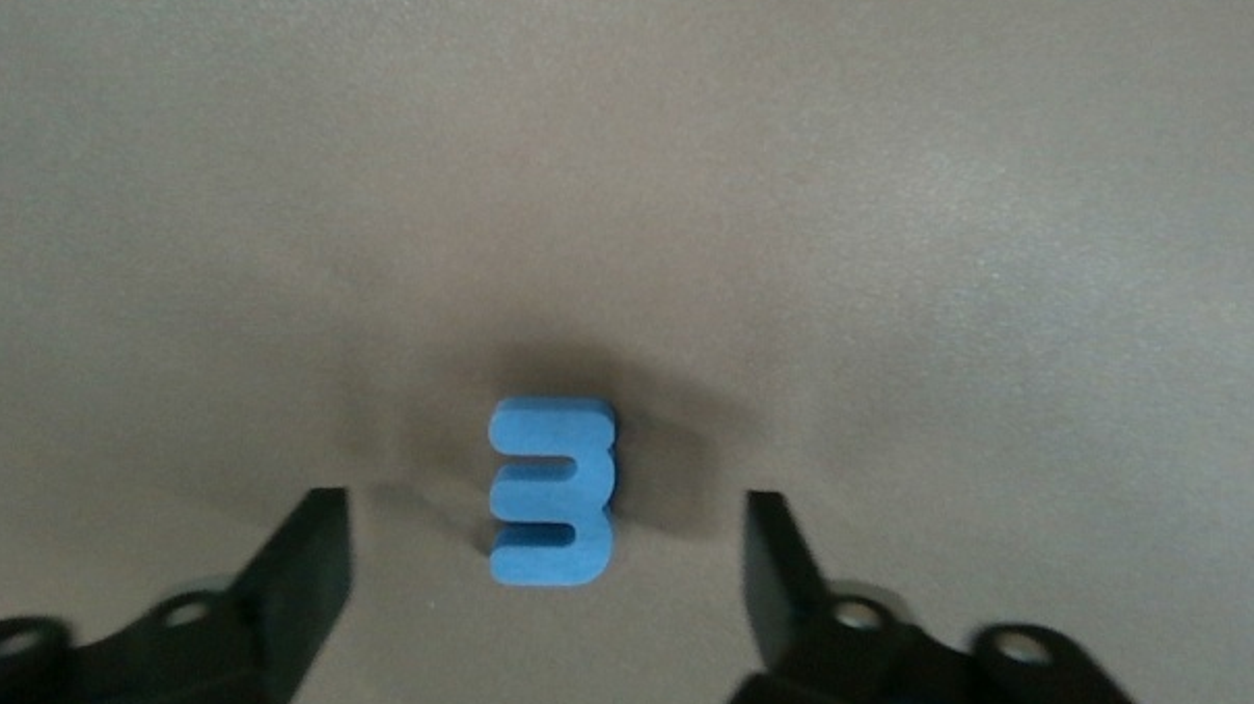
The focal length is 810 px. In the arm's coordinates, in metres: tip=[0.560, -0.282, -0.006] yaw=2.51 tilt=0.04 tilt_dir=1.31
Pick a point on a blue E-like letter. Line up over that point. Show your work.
Blue E-like letter: at (555, 540)
Going straight down, the gripper lands at: (545, 547)
Gap right in the picture ≈ 0.002 m
Gap up in the picture ≈ 0.004 m
Picture right, in the arm's axes = (cos(yaw), sin(yaw)) = (cos(2.51), sin(2.51)) = (-0.807, 0.590)
Picture up, in the arm's axes = (-sin(yaw), cos(yaw)) = (-0.590, -0.807)
Move = gap right × picture right + gap up × picture up = 0.002 × (-0.807, 0.590) + 0.004 × (-0.590, -0.807) = (-0.004, -0.002) m
New position = tip + move = (0.560, -0.282) + (-0.004, -0.002) = (0.556, -0.284) m
Distance to move = √((-0.004)² + (-0.002)²) = 0.004 m
Already lined up (within 0.02 m)? 0.004 < 0.02, so yes
